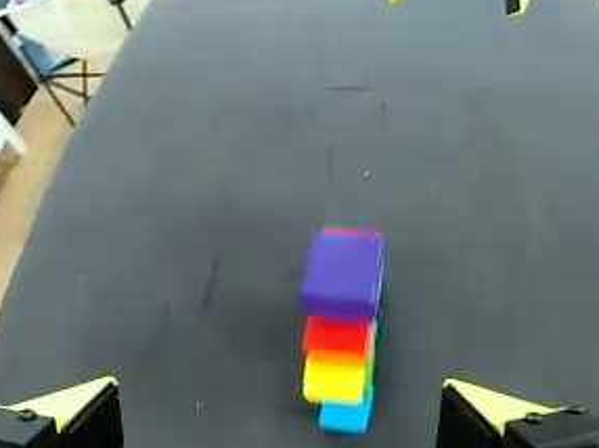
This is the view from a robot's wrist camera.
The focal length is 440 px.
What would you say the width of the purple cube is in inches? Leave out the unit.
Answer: 1.4
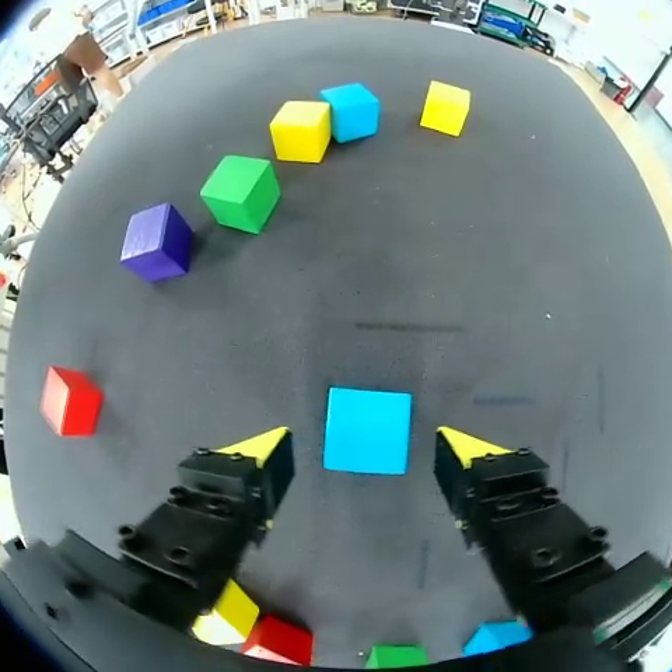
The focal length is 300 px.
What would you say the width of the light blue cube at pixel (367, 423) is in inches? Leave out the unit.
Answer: 1.1
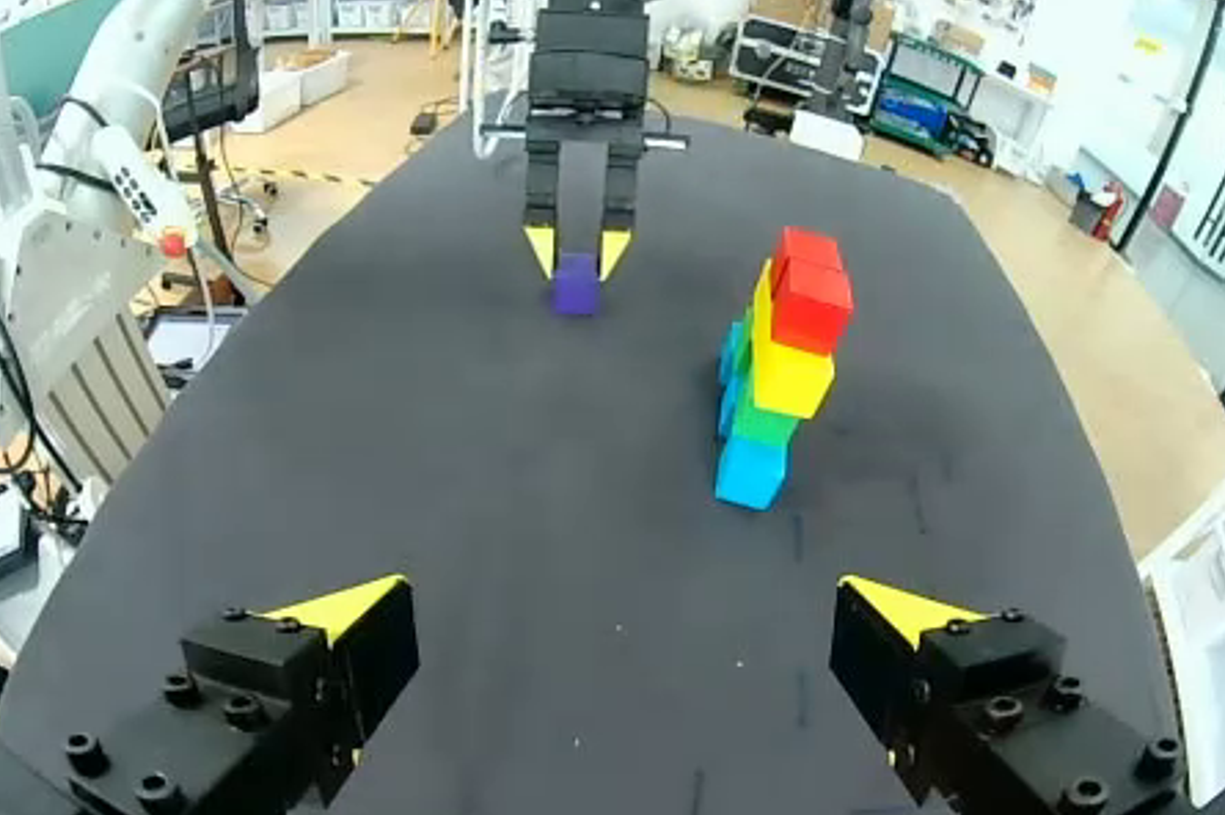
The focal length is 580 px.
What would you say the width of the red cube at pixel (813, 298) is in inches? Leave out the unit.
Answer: 1.4
